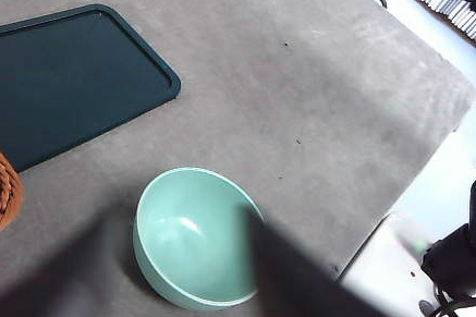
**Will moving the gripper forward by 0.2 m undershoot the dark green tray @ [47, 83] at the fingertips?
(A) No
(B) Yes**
B

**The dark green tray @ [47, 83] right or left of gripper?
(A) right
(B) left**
B

